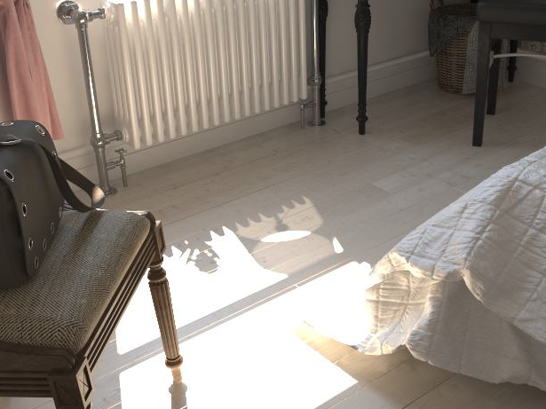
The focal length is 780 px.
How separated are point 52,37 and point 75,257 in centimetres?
134

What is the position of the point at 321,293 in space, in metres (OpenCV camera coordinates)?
(0.14, 0.25, 2.22)

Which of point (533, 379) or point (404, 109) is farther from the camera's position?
point (404, 109)

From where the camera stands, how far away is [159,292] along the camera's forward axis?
1792 millimetres

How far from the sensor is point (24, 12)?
2127 millimetres

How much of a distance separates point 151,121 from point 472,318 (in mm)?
1497

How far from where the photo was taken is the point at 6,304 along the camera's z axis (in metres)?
1.38

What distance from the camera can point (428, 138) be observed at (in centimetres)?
317

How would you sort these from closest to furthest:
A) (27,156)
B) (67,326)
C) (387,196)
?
(67,326), (27,156), (387,196)

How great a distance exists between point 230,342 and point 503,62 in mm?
2084

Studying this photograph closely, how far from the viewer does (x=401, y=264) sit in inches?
72.9

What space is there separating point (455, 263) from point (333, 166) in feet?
4.32

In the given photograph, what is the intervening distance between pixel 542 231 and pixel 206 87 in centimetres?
158

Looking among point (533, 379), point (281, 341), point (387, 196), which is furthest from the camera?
point (387, 196)

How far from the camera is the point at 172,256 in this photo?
2435 mm

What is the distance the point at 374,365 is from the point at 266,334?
0.30 meters

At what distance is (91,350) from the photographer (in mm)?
1384

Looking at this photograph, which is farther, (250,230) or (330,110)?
(330,110)

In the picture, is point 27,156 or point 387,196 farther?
point 387,196

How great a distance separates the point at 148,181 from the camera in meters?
2.92

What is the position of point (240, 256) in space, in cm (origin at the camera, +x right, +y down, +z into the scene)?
(-10, 16, 241)

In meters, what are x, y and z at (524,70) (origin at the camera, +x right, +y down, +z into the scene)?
(1.23, -0.65, 3.73)

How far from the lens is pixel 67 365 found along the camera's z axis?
1.31m
